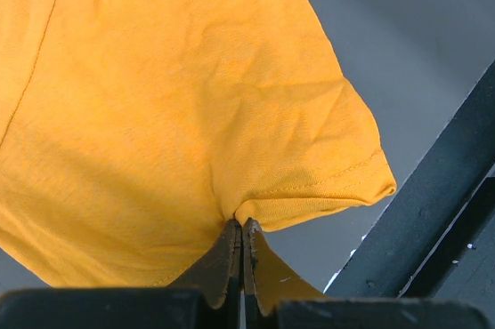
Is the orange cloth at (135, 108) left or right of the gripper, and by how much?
46 millimetres left.
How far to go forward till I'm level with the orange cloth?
37 millimetres.
